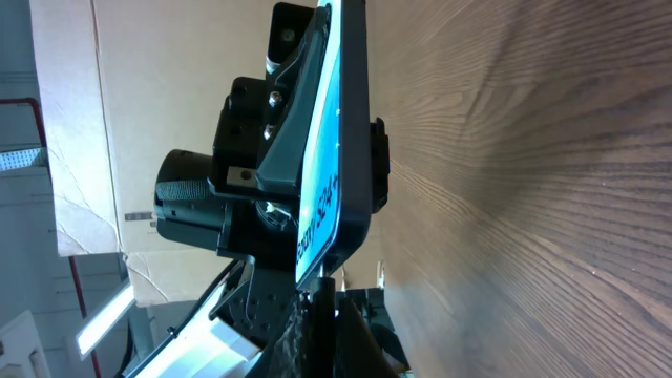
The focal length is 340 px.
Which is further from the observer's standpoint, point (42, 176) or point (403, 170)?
point (42, 176)

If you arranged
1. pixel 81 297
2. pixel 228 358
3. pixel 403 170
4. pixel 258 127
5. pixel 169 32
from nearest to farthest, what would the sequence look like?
1. pixel 258 127
2. pixel 228 358
3. pixel 403 170
4. pixel 169 32
5. pixel 81 297

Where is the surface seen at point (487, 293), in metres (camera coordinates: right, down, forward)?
(0.161, 0.110, 0.351)

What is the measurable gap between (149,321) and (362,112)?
4025 millimetres

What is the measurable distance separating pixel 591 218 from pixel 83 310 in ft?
13.556

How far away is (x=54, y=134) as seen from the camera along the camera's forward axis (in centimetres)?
81.5

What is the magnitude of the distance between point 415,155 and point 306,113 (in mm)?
440

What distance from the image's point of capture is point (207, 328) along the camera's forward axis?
0.901 feet

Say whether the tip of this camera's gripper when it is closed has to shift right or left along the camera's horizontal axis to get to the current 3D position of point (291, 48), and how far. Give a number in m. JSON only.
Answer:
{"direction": "left", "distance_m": 0.026}

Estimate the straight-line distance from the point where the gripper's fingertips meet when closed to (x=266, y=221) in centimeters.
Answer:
16.1

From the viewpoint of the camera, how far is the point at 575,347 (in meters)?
0.235

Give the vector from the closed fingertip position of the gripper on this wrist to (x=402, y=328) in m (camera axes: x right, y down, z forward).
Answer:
(0.147, 0.261, 0.621)

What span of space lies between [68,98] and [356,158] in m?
0.984

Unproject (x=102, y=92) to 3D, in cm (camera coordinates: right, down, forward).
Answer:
(-54.8, -22.5, 80.3)

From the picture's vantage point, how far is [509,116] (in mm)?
297

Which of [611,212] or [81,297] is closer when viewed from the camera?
[611,212]

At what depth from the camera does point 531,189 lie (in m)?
0.272

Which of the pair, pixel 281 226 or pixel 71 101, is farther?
pixel 71 101

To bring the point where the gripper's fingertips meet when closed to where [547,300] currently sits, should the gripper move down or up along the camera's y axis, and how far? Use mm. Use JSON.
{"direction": "down", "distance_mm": 53}

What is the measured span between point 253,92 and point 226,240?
11.9 cm

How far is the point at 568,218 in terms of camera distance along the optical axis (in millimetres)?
235

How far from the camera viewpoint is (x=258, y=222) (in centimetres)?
25.9

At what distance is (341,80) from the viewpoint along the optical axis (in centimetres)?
8.4

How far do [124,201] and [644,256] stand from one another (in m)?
0.957

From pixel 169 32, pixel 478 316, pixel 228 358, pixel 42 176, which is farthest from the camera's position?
pixel 42 176

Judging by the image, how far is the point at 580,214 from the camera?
225 mm

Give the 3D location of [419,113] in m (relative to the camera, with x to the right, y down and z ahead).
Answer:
(0.133, -0.114, 0.525)
